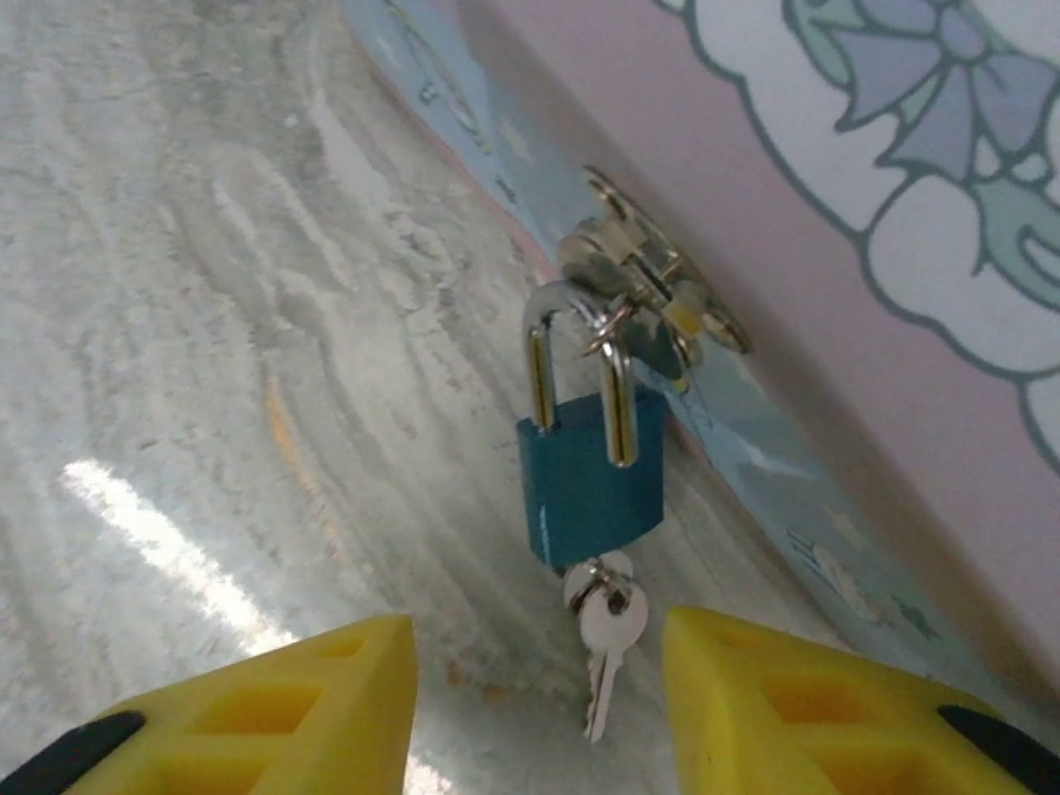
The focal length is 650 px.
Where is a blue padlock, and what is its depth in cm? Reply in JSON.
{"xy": [590, 451], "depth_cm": 10.2}
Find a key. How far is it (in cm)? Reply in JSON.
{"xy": [608, 633], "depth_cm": 11.8}
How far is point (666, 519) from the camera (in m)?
0.12
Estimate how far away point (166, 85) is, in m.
0.12
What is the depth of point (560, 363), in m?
0.12
